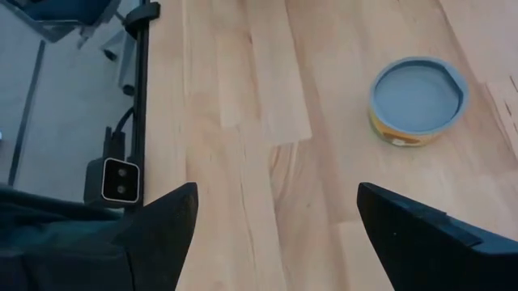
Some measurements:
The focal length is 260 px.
How far must the jaws travel forward to reach the level of the can seen at (419, 93)? Tell me briefly.
Answer: Estimated 105 mm.
The gripper should point straight at the can seen at (419, 93). How far must it move in each in-plane direction? Tell me briefly.
Answer: Shift it 114 mm to the right and 25 mm up.
